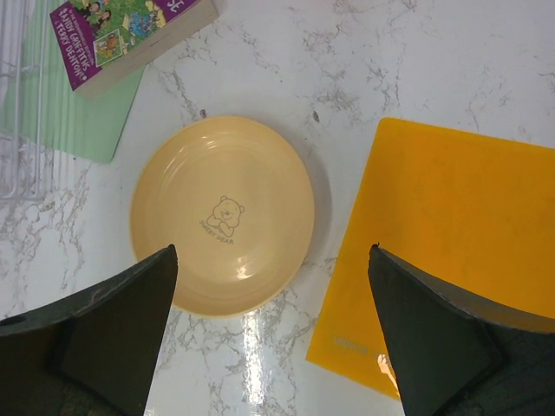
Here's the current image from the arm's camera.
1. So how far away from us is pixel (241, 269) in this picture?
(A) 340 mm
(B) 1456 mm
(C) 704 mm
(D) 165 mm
A
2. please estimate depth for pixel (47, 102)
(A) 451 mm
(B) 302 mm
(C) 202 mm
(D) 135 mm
A
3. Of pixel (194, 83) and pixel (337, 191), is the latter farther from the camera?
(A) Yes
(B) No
B
